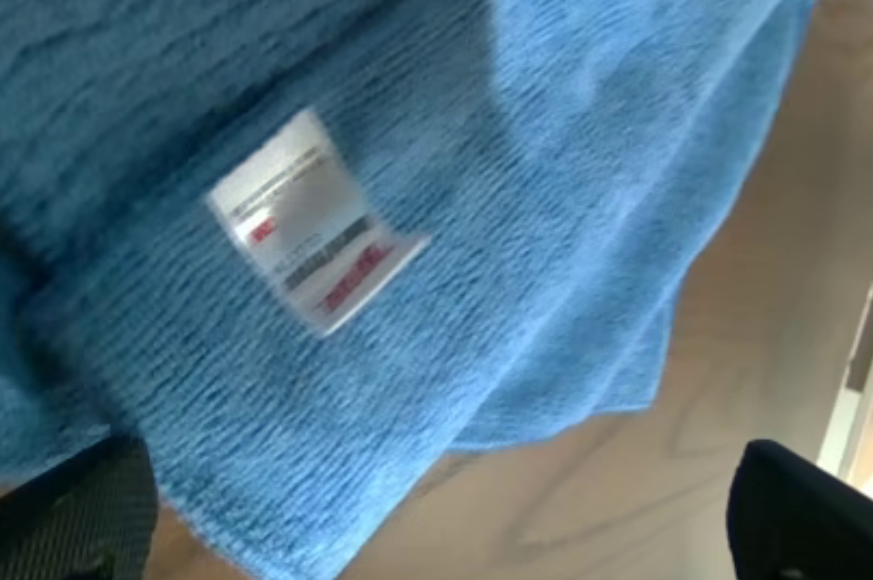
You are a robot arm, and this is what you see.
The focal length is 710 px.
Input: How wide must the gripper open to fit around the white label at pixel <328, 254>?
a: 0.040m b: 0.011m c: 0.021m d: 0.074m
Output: c
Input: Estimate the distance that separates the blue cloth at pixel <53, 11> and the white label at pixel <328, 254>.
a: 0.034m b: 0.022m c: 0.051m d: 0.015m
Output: c
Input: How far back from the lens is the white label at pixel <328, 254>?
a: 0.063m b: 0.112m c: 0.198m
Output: b
